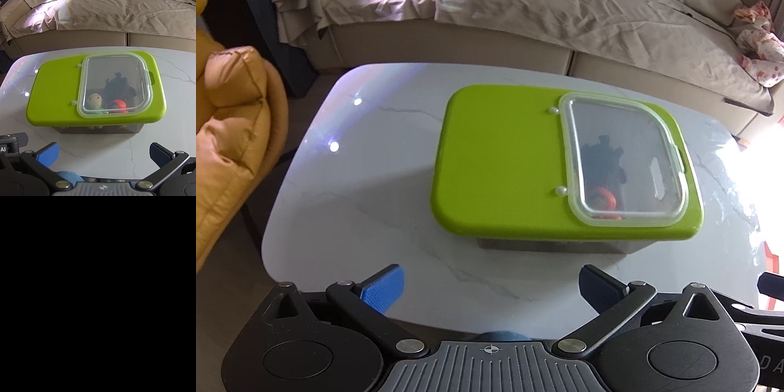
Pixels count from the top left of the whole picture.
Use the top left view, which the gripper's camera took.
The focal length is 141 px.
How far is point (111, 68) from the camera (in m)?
0.376
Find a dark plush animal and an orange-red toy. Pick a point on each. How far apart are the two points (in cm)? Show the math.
Dark plush animal: at (118, 86), depth ≈ 34.7 cm
Orange-red toy: at (118, 104), depth ≈ 32.6 cm
Difference across the image ≈ 4.6 cm
Depth difference = 34.7 − 32.6 = 2.1 cm
Distance = √(difference across the image² + depth difference²) = √(4.6² + 2.1²) = 5.1 cm
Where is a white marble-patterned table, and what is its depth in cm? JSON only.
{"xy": [188, 104], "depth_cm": 46.9}
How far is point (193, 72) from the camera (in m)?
0.537
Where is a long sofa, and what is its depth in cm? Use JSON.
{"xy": [122, 15], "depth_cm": 81.8}
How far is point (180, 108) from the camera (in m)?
0.465
